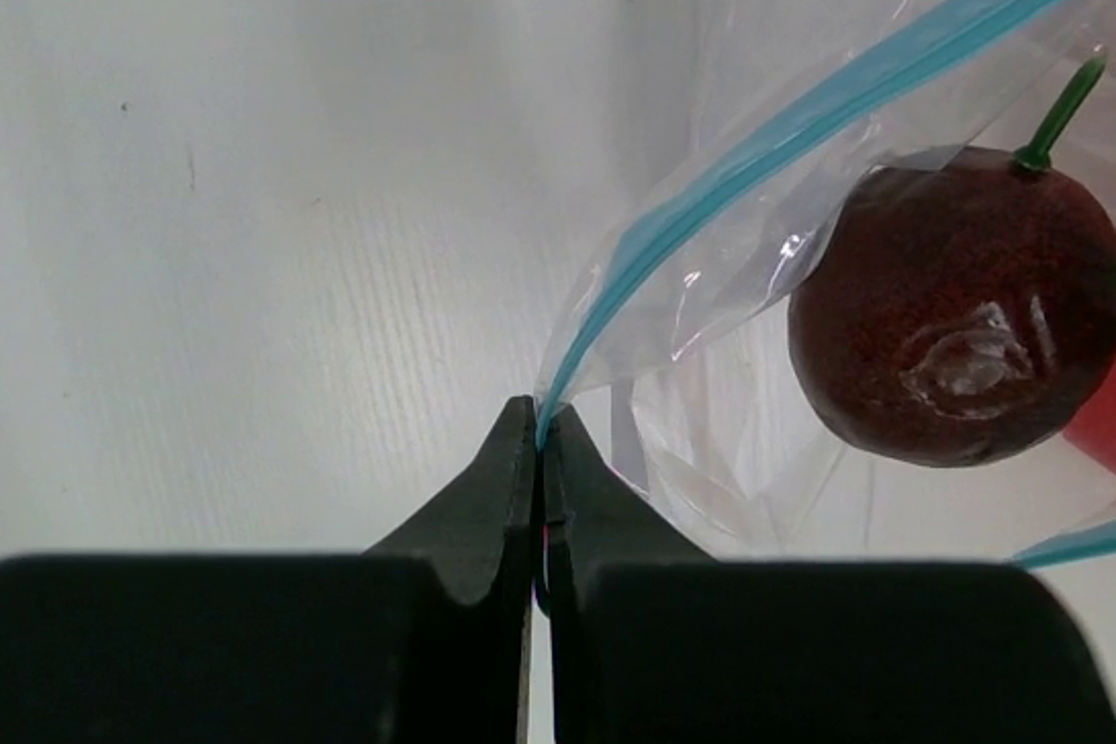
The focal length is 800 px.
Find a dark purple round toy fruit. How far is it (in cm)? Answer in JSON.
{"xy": [957, 315], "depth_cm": 13.8}
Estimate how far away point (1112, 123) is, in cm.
28.0
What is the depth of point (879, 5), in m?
0.27
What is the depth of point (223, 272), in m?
0.30
